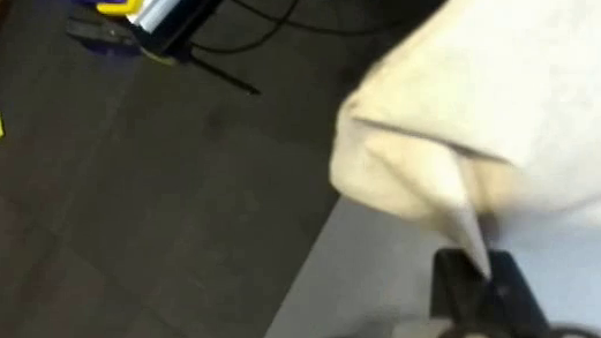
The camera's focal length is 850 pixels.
How much distance separates the camera from the spot at pixel (83, 129), in m?
approximately 1.99 m

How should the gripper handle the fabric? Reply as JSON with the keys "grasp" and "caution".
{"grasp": "pinch a fold or loose edge gently between the fingers", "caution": "move slowly so the fabric does not slip or snag"}

How do the napkin near (571, 50) and the spot at pixel (218, 76) compare, which is closer to the camera?
the napkin near (571, 50)

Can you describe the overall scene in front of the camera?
A pale cream cloth hangs in folds over a light grey surface on the right, with a dark object at the bottom edge. On the left is a dark tiled floor, with black cables and a partly visible yellow, silver and black item near the top. The picture is somewhat blurry.

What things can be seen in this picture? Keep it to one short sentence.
There is a cream cloth, a light grey surface, a dark tiled floor, black cables, a dark object at the bottom edge and a partly visible yellow, silver and black item.

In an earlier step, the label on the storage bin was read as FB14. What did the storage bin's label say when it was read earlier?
The storage bin's label read FB14.

